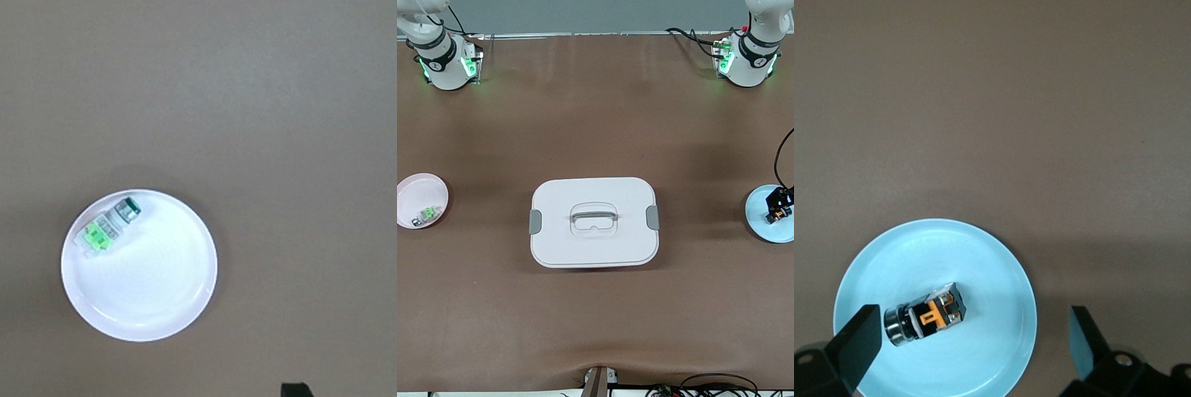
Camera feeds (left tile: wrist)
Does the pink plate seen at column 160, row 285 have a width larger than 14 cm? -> Yes
